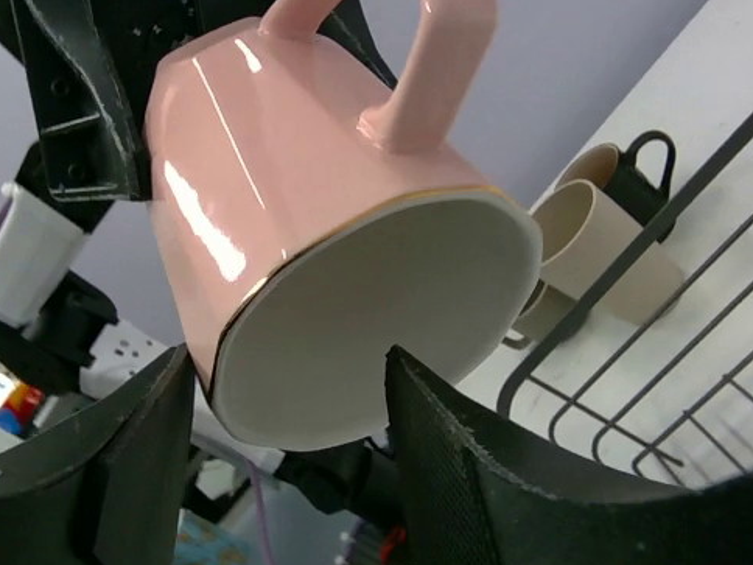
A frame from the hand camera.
* **the handle seen at (456, 27) L/R of the jaws:** right
* **camera range to the handle seen at (456, 27):** 4 inches
* **the dish rack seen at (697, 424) left/right of gripper:** right
* **the dish rack forward separation from the gripper tips along the gripper's axis:** 3 inches
